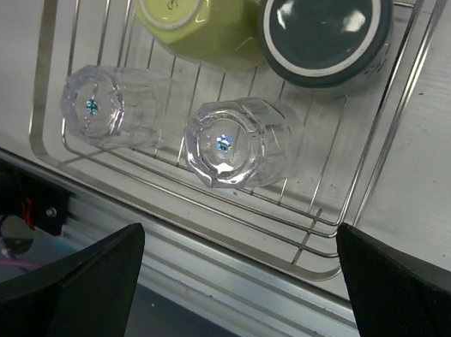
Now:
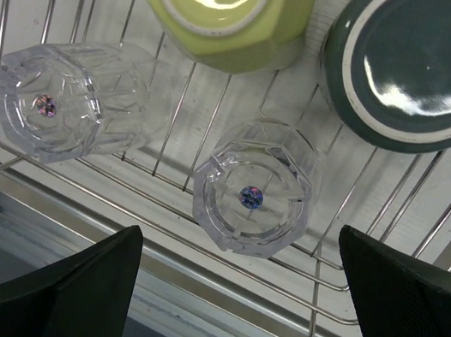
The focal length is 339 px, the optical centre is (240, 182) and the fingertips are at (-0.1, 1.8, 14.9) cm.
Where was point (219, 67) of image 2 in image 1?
[188, 53]
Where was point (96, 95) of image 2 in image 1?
[120, 92]
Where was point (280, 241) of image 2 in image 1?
[251, 176]
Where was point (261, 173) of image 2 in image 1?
[231, 126]
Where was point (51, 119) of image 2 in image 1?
[95, 114]
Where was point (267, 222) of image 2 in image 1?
[239, 161]
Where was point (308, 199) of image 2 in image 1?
[262, 136]
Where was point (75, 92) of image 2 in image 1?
[107, 92]
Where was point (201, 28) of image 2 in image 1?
[167, 25]
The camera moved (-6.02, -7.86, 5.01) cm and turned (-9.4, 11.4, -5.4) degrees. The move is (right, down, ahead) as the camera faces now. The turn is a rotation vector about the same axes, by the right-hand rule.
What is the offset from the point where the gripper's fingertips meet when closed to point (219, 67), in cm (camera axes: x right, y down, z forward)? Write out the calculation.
Match in image 1: (188, 53)
Lens distortion: small
With the camera's turn undone = (188, 53) rotated by (9.4, -11.4, 5.4) degrees = (125, -33)
Shift in y = -33 - 67 = -100 px
Pixels from centre = -33 - 182 = -215 px
Depth = (focal length * move down - pixels from centre * move ahead) / shift = (339 * (-7.86) - (-215) * 5.01) / (-100) = (-2664.54 - (-1077.15)) / (-100) = -1587.39 / (-100) = 15.9 cm
Right of the camera = (x - centre x) * depth / focal length = (219 - 240) * 15.9 / 339 = -1.0 cm
Down from the camera = (y - centre y) * depth / focal length = (67 - 182) * 15.9 / 339 = -5.4 cm
Offset = (right, down, depth) - fingertips = (-1.0, -5.4, 15.9) - (-0.1, 1.8, 14.9) = (-0.9, -7.2, 1.0) cm
Is that point where the fingertips would close? no
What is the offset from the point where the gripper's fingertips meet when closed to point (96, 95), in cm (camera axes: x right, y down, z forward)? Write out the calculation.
Match in image 1: (120, 92)
Lens distortion: small
With the camera's turn undone = (120, 92) rotated by (9.4, -11.4, 5.4) degrees = (39, 0)
Shift in y = 0 - 95 = -95 px
Pixels from centre = 0 - 182 = -182 px
Depth = (focal length * move down - pixels from centre * move ahead) / shift = (339 * (-7.86) - (-182) * 5.01) / (-95) = (-2664.54 - (-911.82)) / (-95) = -1752.72 / (-95) = 18.4 cm
Right of the camera = (x - centre x) * depth / focal length = (96 - 240) * 18.4 / 339 = -7.8 cm
Down from the camera = (y - centre y) * depth / focal length = (95 - 182) * 18.4 / 339 = -4.7 cm
Offset = (right, down, depth) - fingertips = (-7.8, -4.7, 18.4) - (-0.1, 1.8, 14.9) = (-7.7, -6.5, 3.5) cm
Is that point where the fingertips would close? no
